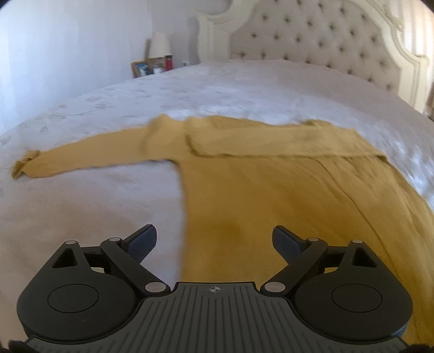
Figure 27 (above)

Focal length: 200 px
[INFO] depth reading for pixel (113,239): 0.094 m
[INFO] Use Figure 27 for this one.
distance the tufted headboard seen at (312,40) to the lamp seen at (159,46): 1.080 m
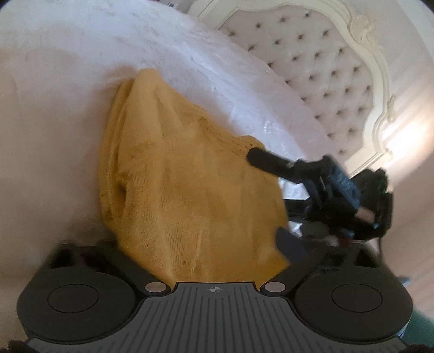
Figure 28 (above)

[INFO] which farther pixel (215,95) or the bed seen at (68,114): pixel (215,95)
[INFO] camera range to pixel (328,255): 0.077 m
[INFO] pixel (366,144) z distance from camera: 1.087 m
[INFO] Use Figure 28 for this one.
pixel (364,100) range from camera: 0.922 m
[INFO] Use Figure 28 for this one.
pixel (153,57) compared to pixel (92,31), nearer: pixel (92,31)
